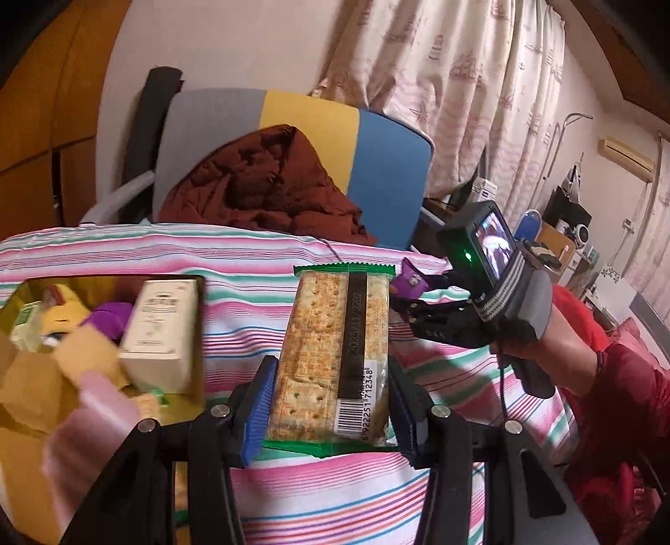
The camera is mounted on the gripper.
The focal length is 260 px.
Would the green-edged snack packet go between two walls 20 millimetres apart?
(A) No (B) Yes
Answer:
A
between the green-edged snack packet and the striped cloth which is further from camera
(A) the green-edged snack packet (B) the striped cloth
Answer:
B
Compute the norm of the vector from the striped cloth seen at x=292, y=498 to the green-edged snack packet seen at x=331, y=396.
(A) 59 millimetres (B) 32 millimetres (C) 193 millimetres (D) 106 millimetres
Answer:
D
